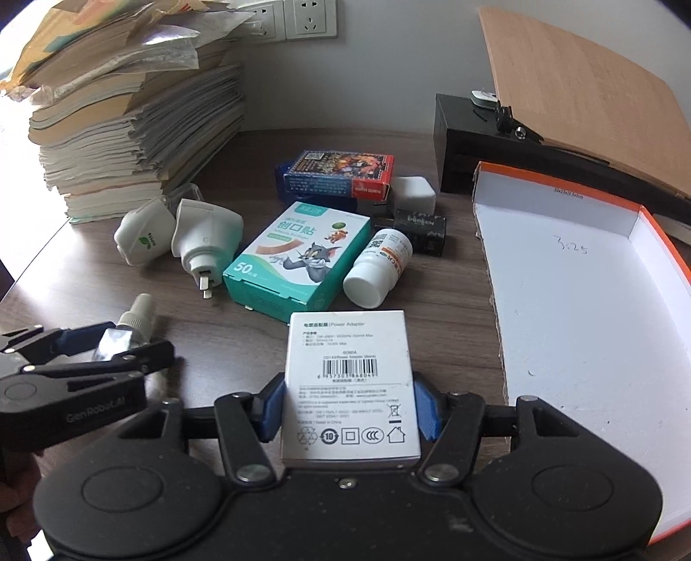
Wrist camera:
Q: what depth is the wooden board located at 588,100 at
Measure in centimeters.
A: I'd say 25.2 cm.
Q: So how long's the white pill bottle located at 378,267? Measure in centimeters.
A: Roughly 6.1 cm.
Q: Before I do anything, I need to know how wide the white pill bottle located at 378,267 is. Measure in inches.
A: 1.2 in, roughly.
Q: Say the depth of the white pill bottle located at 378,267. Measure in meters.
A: Looks like 0.208 m.
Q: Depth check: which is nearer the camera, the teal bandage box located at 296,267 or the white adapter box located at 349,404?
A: That would be the white adapter box.
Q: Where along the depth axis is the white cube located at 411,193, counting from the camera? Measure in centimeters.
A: 27.7 cm, roughly.
